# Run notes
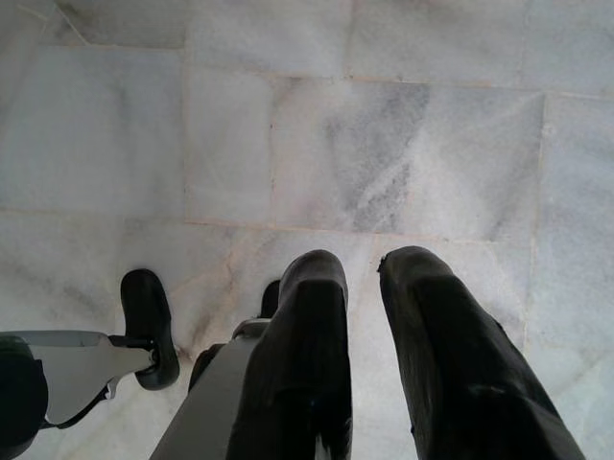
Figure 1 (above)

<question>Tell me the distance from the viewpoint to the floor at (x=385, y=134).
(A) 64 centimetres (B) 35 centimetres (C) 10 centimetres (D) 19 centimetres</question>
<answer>(A) 64 centimetres</answer>
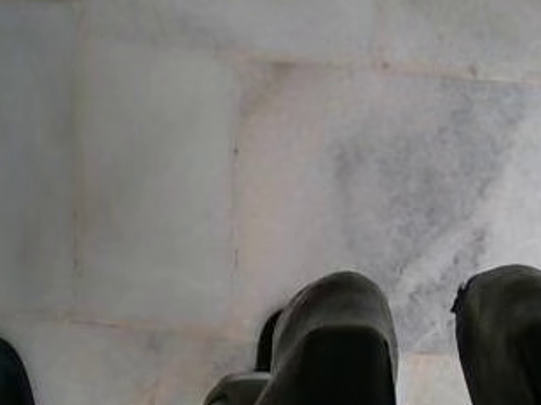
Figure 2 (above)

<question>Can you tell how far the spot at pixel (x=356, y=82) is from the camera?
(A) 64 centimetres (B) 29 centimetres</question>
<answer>(A) 64 centimetres</answer>
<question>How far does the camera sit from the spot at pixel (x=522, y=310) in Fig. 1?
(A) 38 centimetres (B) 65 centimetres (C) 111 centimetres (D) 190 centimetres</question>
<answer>(B) 65 centimetres</answer>
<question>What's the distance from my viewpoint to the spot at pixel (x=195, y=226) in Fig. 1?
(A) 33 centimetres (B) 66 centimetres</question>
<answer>(B) 66 centimetres</answer>
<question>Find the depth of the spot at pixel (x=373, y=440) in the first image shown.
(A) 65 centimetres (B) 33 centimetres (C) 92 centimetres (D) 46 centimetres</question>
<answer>(A) 65 centimetres</answer>
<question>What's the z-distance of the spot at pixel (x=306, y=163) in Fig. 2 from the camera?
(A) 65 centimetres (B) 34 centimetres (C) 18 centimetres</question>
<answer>(A) 65 centimetres</answer>
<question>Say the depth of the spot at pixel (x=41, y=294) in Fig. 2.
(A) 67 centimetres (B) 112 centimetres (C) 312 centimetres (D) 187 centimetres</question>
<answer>(A) 67 centimetres</answer>
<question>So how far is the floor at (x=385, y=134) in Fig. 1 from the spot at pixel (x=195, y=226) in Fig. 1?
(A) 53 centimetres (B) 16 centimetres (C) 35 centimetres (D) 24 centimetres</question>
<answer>(C) 35 centimetres</answer>
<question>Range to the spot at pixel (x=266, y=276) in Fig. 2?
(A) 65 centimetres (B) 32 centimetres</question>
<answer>(A) 65 centimetres</answer>
